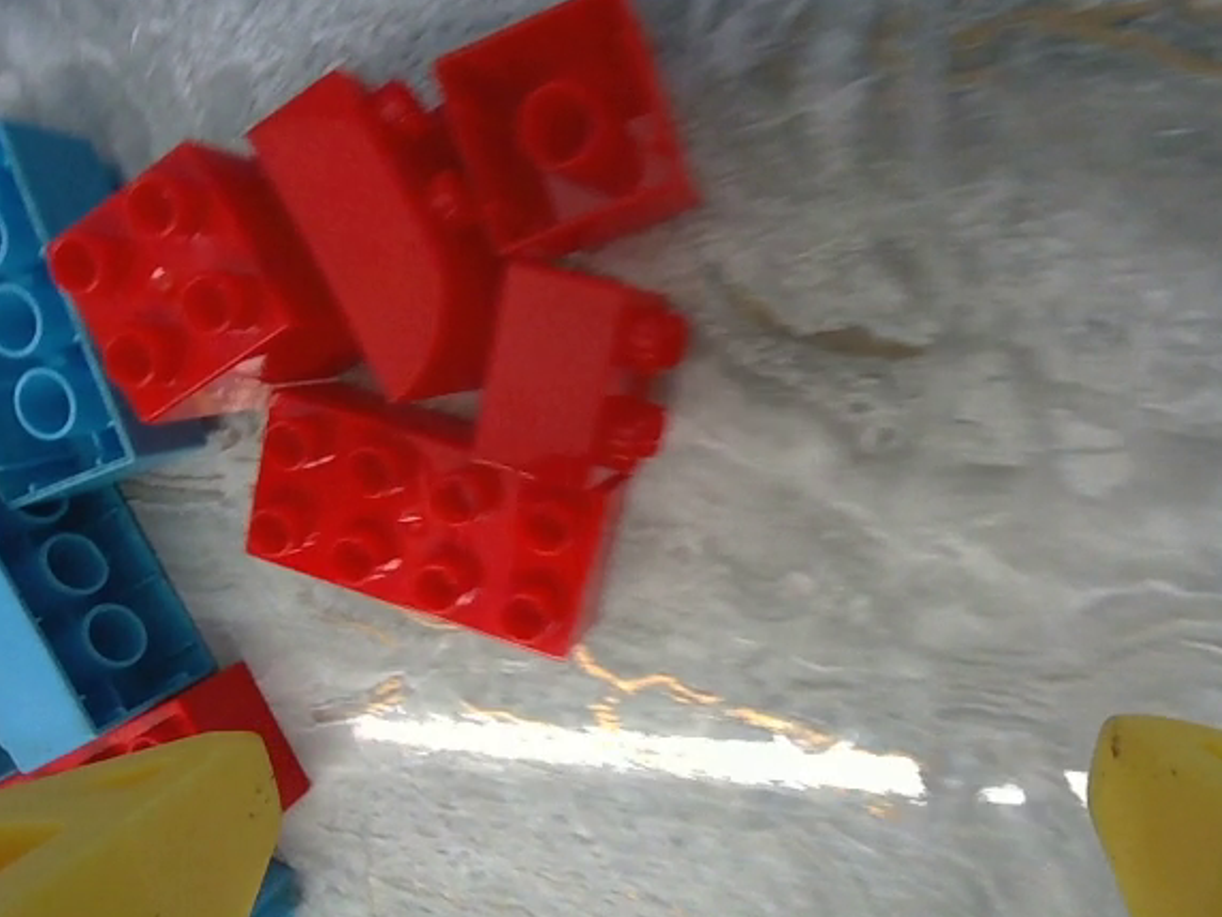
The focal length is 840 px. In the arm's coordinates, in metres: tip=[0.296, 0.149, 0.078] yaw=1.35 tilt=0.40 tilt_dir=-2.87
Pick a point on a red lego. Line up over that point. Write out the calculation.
Red lego: pixel (554, 103)
Spot straight below the gripper: (748, 605)
Error right in the picture ≈ -0.025 m
Error up in the picture ≈ 0.085 m
Picture right, in the arm's axes = (cos(yaw), sin(yaw)) = (cos(1.35), sin(1.35)) = (0.219, 0.976)
Picture up, in the arm's axes = (-sin(yaw), cos(yaw)) = (-0.976, 0.219)
Move = error right * picture right + error up * picture up = -0.025 * (0.219, 0.976) + 0.085 * (-0.976, 0.219) = (-0.088, -0.006) m
New position = tip + move = (0.296, 0.149) + (-0.088, -0.006) = (0.208, 0.143) m
Distance to move = sqrt((-0.088)^2 + (-0.006)^2) = 0.088 m
Lined up before the move (within 0.02 m)? 0.088 >= 0.02, so no
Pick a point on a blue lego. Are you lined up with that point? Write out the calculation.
Blue lego: pixel (65, 434)
Spot straight below the gripper: (748, 605)
Error right in the picture ≈ -0.121 m
Error up in the picture ≈ 0.034 m
Picture right, in the arm's axes = (cos(yaw), sin(yaw)) = (cos(1.35), sin(1.35)) = (0.219, 0.976)
Picture up, in the arm's axes = (-sin(yaw), cos(yaw)) = (-0.976, 0.219)
Move = error right * picture right + error up * picture up = -0.121 * (0.219, 0.976) + 0.034 * (-0.976, 0.219) = (-0.060, -0.111) m
New position = tip + move = (0.296, 0.149) + (-0.060, -0.111) = (0.236, 0.038) m
Distance to move = sqrt((-0.060)^2 + (-0.111)^2) = 0.126 m
Lined up (within 0.02 m)? 0.126 >= 0.02, so no
